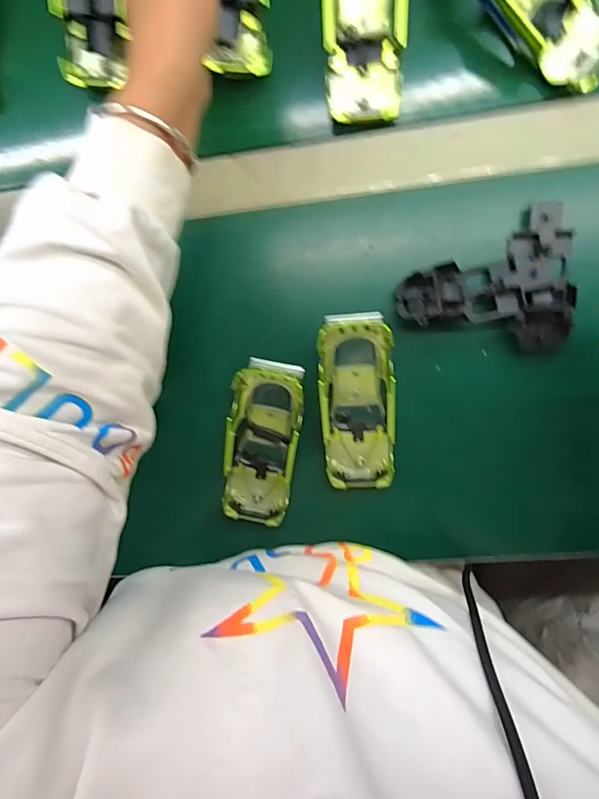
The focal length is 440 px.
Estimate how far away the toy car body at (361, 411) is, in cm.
33.2
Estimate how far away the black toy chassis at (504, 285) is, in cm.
31.4
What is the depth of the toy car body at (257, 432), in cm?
34.8
